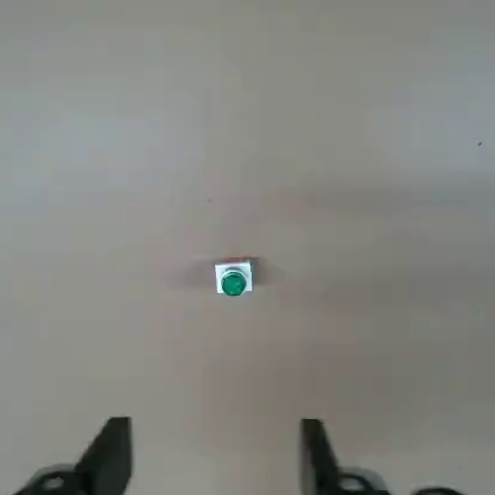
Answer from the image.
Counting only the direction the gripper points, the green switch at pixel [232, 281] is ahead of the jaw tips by 310 millimeters.
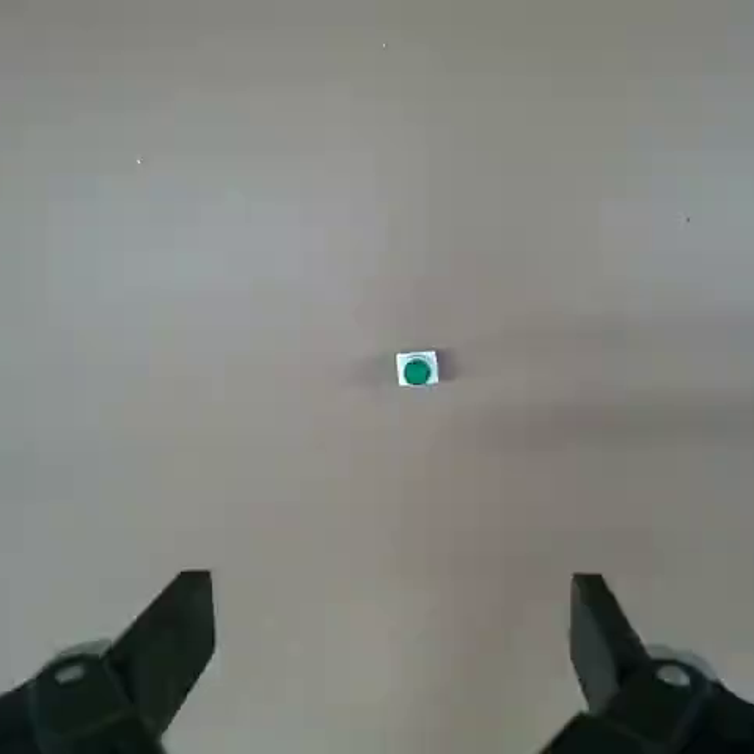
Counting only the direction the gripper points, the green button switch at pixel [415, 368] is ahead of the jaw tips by 408 millimeters.
